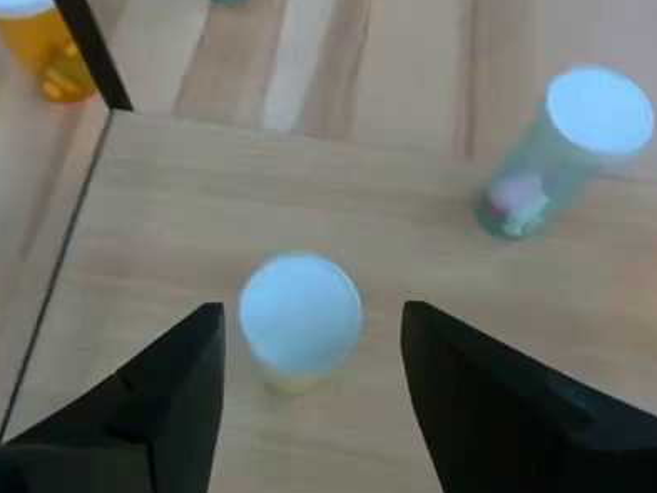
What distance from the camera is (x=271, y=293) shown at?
0.117 m

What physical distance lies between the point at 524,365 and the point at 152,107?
0.227 meters

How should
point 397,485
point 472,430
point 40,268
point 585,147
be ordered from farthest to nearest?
point 40,268 → point 397,485 → point 585,147 → point 472,430

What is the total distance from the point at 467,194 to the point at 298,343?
4.35 inches

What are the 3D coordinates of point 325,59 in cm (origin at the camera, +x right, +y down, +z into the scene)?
(-0.2, -9.5, 27.6)

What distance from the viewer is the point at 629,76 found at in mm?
285

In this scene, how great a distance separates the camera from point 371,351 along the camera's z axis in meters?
0.177

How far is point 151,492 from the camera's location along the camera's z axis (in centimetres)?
5.8

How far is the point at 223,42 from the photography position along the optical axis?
0.276 m

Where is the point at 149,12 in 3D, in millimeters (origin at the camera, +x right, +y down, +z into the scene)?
(-96, -125, 280)

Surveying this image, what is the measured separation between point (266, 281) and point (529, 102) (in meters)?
0.206

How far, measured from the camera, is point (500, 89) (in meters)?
0.276

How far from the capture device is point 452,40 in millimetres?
286

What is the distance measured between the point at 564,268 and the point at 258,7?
0.659 feet

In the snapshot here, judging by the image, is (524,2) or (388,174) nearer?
(388,174)

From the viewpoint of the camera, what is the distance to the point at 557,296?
0.620ft

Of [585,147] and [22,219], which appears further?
[22,219]

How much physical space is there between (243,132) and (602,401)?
6.31 inches

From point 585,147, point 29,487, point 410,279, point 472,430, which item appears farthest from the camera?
point 410,279

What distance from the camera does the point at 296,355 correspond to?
112mm

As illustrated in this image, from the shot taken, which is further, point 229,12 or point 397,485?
point 229,12

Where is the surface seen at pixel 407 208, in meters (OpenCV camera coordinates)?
(0.027, -0.014, 0.197)

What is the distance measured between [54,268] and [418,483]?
0.166 m
